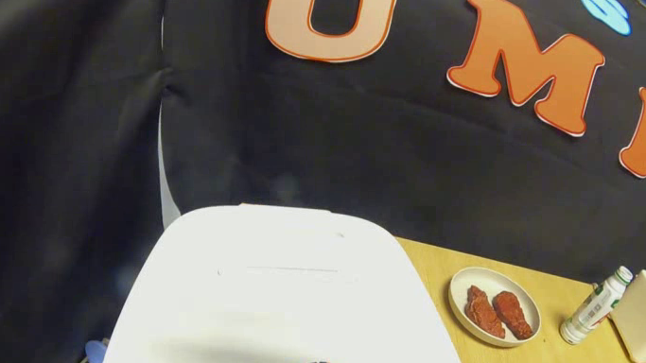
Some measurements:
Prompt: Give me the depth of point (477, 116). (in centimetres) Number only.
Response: 58.6

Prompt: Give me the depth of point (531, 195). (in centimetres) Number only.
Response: 60.4

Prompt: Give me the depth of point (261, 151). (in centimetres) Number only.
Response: 78.2

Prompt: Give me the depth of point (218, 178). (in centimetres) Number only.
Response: 87.7

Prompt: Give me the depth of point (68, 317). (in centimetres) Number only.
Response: 47.3

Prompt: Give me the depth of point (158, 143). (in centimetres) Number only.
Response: 79.2

